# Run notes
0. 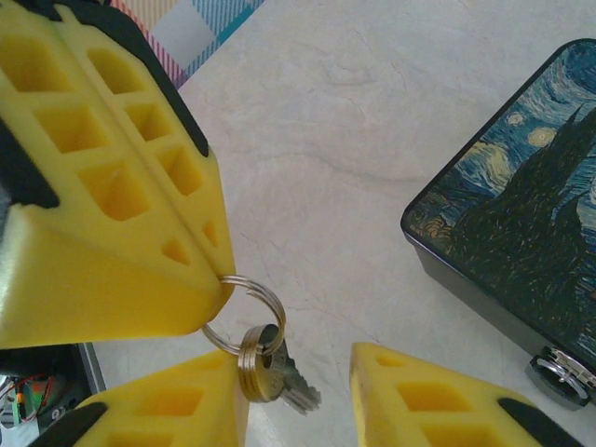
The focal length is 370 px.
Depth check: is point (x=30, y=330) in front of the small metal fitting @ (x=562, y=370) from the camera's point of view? yep
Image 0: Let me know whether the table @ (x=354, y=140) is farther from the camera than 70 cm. nope
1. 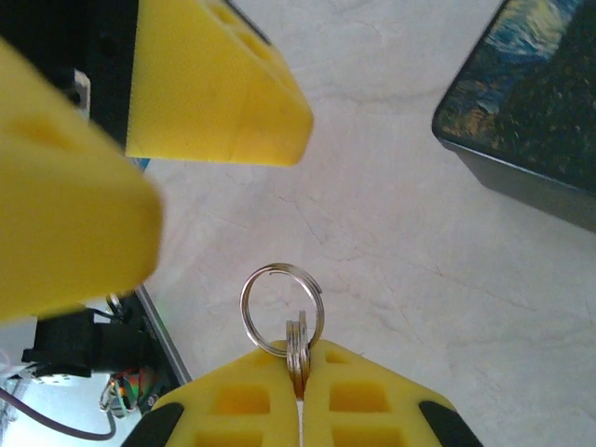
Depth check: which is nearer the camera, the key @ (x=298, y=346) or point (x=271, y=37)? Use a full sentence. The key @ (x=298, y=346) and point (x=271, y=37) differ in depth, and the closer of them is the key @ (x=298, y=346).
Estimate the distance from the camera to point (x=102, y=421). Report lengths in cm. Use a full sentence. The camera sees point (x=102, y=421) at a depth of 52.6 cm.
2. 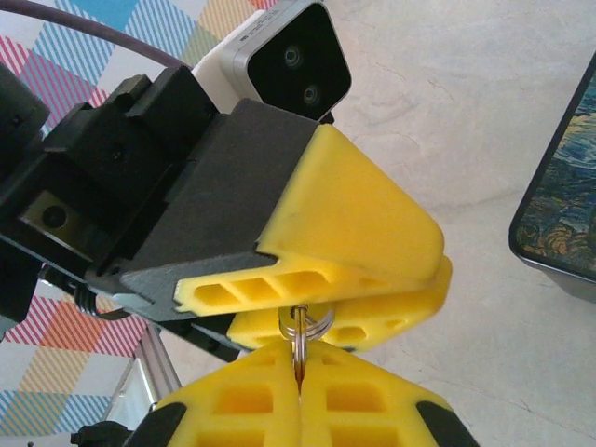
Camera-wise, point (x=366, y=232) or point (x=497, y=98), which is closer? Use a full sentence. Between point (x=366, y=232) and point (x=497, y=98), the one more in the foreground is point (x=366, y=232).
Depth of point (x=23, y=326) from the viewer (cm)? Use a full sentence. Point (x=23, y=326) sits 59.9 cm from the camera.
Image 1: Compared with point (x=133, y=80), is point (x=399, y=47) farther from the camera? yep
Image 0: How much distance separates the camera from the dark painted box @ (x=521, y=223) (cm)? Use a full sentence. The picture puts the dark painted box @ (x=521, y=223) at a depth of 20.7 cm.
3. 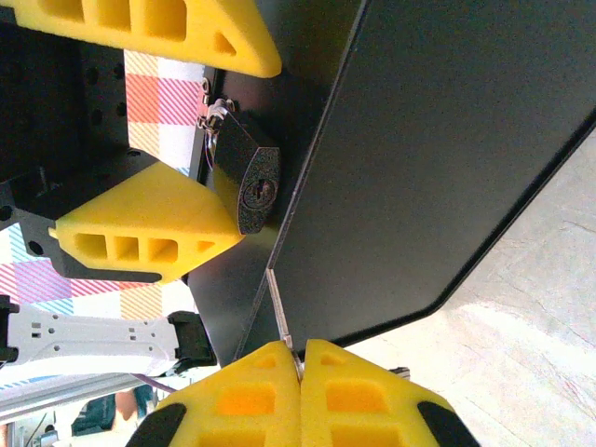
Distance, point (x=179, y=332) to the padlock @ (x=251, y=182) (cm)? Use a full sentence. The estimated distance from the padlock @ (x=251, y=182) to point (x=179, y=332) is 42.7 cm.
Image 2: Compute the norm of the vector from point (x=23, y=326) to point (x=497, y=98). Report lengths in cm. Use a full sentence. The vector from point (x=23, y=326) to point (x=497, y=98) has a length of 74.1 cm.
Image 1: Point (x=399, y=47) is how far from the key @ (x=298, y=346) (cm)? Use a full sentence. The key @ (x=298, y=346) and point (x=399, y=47) sit about 33.9 cm from each other.
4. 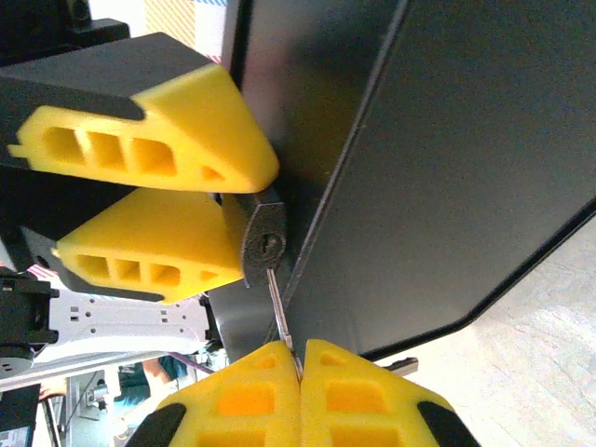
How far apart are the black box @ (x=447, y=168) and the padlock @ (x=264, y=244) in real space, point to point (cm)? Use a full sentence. Taking depth into account, the black box @ (x=447, y=168) and the padlock @ (x=264, y=244) are 5.6 cm apart.
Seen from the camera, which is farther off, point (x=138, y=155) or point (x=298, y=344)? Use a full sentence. Of the pair point (x=138, y=155) and point (x=298, y=344), the one farther out is point (x=298, y=344).
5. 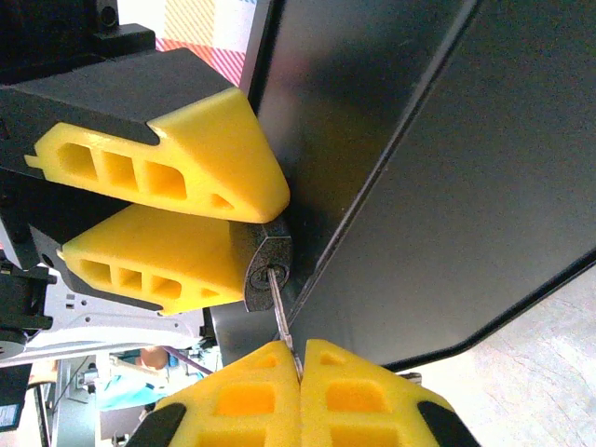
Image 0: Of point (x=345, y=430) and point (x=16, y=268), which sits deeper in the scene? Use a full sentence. Between point (x=345, y=430) and point (x=16, y=268), the object deeper in the scene is point (x=345, y=430).
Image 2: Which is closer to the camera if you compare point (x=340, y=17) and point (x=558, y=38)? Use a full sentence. Weighing point (x=340, y=17) against point (x=558, y=38) for camera distance, the nearer is point (x=558, y=38).
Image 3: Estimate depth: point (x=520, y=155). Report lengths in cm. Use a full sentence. The distance between the lens and point (x=520, y=155) is 17.0 cm.
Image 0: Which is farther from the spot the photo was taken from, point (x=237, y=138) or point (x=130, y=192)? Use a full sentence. Measured from the camera, the farther of point (x=237, y=138) and point (x=130, y=192) is point (x=237, y=138).
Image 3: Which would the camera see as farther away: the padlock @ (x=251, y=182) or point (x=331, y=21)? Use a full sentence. Of the padlock @ (x=251, y=182) and point (x=331, y=21), the one with the larger depth is the padlock @ (x=251, y=182).
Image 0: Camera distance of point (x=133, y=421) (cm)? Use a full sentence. Seen from the camera, point (x=133, y=421) lies at a depth of 5.9 cm.
